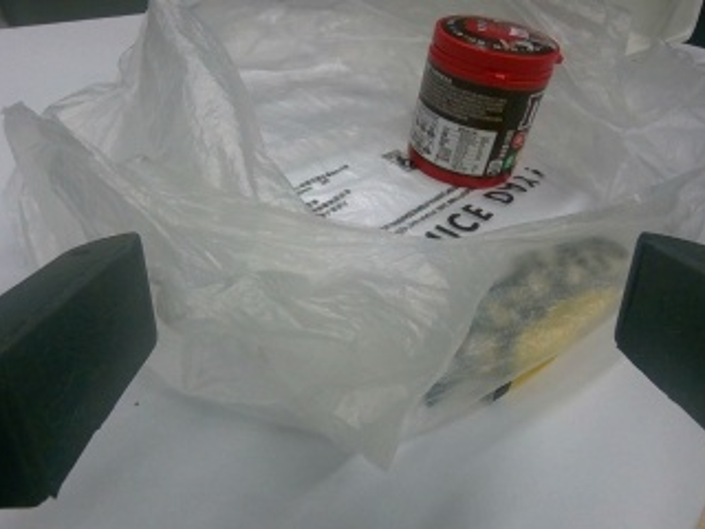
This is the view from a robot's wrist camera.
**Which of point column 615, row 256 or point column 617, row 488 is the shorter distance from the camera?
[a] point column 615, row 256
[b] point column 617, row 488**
[b]

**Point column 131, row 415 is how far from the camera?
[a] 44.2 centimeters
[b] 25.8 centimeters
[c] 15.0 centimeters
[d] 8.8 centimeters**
[c]

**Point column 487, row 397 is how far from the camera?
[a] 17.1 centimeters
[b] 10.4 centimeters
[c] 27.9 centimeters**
[a]

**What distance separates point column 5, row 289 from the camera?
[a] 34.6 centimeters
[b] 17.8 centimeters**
[b]

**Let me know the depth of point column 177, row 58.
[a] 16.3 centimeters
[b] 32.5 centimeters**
[a]

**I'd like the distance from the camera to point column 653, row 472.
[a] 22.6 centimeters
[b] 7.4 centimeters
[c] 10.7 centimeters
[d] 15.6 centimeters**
[d]

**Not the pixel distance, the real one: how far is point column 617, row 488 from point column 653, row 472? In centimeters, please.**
1.6 centimeters

